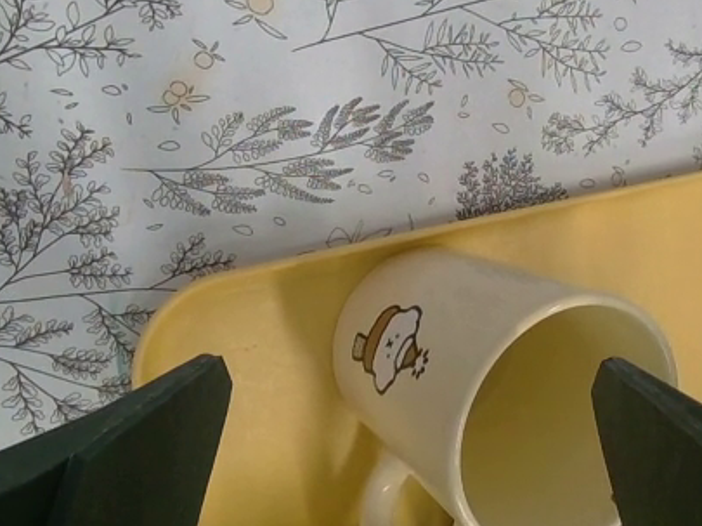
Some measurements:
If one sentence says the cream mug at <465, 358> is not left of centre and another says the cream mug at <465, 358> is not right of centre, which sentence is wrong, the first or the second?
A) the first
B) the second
B

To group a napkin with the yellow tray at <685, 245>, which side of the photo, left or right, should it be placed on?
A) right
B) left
A

